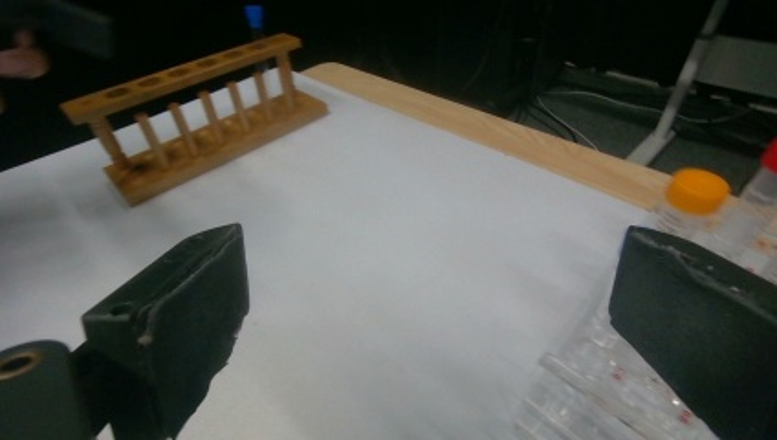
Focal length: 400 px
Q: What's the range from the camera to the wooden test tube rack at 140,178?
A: 38.9cm
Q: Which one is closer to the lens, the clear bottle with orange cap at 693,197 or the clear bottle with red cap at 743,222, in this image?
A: the clear bottle with orange cap
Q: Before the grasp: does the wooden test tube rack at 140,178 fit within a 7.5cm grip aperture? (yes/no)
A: no
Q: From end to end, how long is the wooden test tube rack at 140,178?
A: 20.7cm
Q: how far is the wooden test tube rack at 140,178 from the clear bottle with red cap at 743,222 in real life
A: 46.5cm
